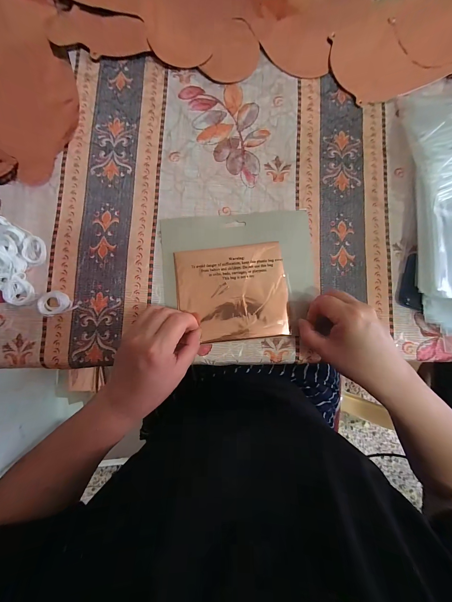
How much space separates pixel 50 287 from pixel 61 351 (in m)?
0.080

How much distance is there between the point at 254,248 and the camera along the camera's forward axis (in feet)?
1.013

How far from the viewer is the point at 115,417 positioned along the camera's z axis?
0.238 m

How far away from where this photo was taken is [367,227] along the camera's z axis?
1.051ft

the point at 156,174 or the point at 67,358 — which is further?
the point at 156,174

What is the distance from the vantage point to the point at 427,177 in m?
0.299

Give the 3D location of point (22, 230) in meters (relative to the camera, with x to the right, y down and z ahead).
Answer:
(-0.248, -0.086, 0.287)

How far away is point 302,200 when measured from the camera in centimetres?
32.1

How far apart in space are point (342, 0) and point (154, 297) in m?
0.503

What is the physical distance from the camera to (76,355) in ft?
0.938

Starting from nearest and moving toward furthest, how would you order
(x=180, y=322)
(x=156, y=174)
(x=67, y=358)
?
(x=180, y=322) < (x=67, y=358) < (x=156, y=174)

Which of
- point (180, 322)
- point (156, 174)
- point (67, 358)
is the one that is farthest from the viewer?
point (156, 174)

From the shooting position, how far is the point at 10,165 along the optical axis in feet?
0.954

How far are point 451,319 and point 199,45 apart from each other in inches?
19.66

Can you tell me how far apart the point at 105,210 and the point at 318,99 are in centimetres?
33.6

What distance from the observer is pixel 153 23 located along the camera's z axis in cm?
33.0

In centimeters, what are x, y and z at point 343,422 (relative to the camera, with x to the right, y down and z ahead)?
(49.4, 51.4, 99.0)

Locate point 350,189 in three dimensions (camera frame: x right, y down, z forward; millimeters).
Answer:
(171, -153, 323)

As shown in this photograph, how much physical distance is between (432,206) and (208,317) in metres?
0.318

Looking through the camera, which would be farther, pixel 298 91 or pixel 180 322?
pixel 298 91

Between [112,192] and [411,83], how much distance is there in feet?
1.506

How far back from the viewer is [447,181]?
29.0cm

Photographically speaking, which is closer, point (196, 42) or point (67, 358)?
point (67, 358)
